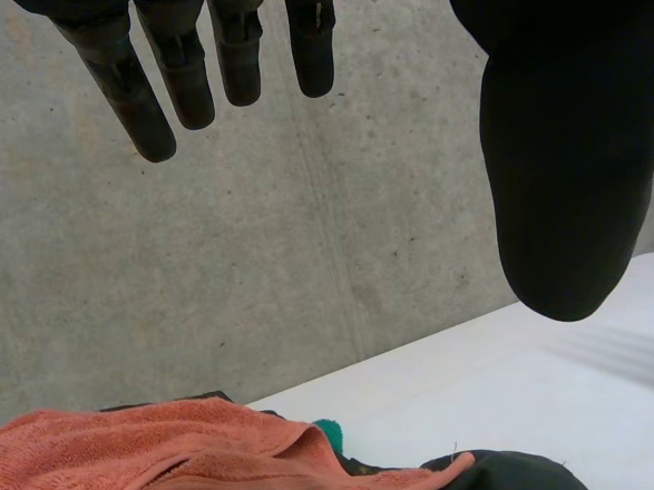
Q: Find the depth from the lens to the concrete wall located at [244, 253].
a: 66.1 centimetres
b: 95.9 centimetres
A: a
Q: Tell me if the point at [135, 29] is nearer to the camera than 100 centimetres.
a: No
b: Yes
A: b
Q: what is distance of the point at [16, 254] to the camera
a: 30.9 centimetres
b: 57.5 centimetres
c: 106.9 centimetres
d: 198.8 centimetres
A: b
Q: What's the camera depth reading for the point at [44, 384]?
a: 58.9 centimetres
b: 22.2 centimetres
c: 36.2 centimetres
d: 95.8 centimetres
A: a
